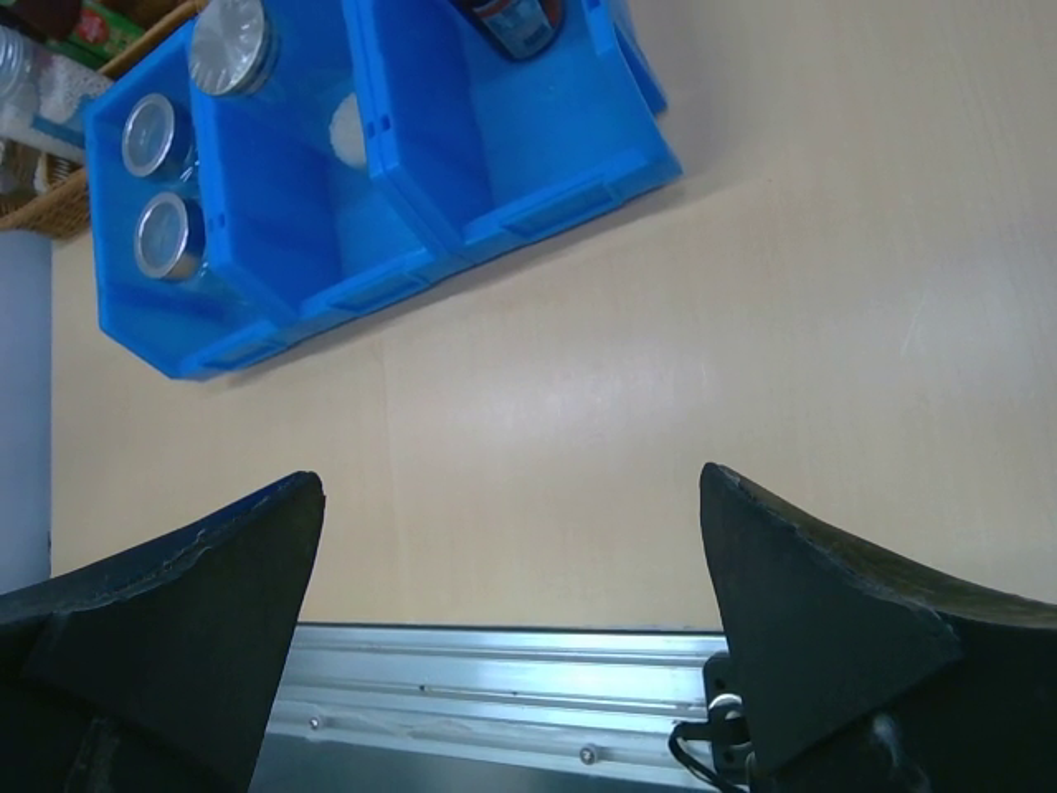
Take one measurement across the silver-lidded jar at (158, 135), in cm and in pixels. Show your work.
Actual size ≈ 6.4 cm
Endpoints: (158, 94), (158, 175)
Apparent size = 175 - 94 = 81 px
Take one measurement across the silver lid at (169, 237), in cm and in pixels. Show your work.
Actual size ≈ 6.6 cm
Endpoints: (169, 192), (169, 280)
Apparent size = 280 - 192 = 88 px
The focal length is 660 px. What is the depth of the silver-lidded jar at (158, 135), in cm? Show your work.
Distance = focal length · actual size / apparent size = 660 · 6.4 / 81 = 52.1 cm
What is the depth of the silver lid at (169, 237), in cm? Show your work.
Distance = focal length · actual size / apparent size = 660 · 6.6 / 88 = 49.5 cm
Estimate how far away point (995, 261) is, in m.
0.33
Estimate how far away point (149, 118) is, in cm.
51.1
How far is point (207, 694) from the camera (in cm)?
10.0
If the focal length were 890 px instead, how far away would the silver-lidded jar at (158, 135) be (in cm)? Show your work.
Distance = focal length · actual size / apparent size = 890 · 6.4 / 81 = 70.3 cm
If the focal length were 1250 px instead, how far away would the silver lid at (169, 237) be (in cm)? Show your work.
Distance = focal length · actual size / apparent size = 1250 · 6.6 / 88 = 93.8 cm
